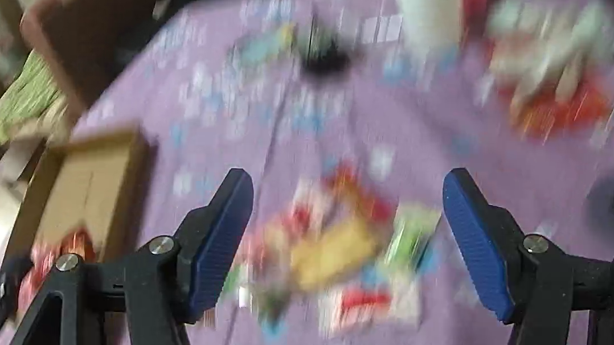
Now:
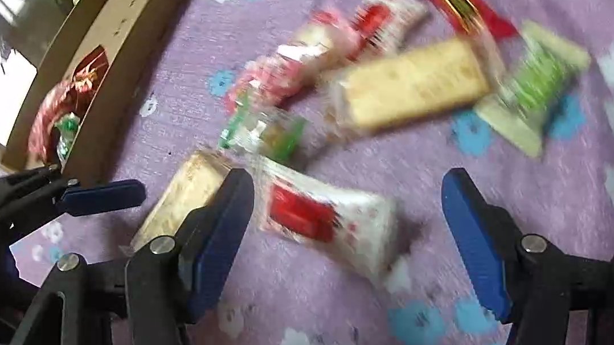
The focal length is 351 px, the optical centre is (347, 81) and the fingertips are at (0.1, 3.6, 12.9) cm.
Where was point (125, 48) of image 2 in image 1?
[112, 229]
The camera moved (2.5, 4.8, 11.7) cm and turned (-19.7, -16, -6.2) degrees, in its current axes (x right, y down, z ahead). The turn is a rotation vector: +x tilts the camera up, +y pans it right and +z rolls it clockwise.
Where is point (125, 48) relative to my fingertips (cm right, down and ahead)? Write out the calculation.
Same point in image 1: (112, 229)
Lens distortion: too large to triangulate
Depth: about 25.5 cm
Right of the camera: about -18.9 cm
Down from the camera: about -2.8 cm
From the fingertips = (right, down, depth) - fingertips = (-18.9, -2.8, 25.5) - (0.1, 3.6, 12.9) = (-19.0, -6.4, 12.6) cm
Would closing now pinch that exact spot? no
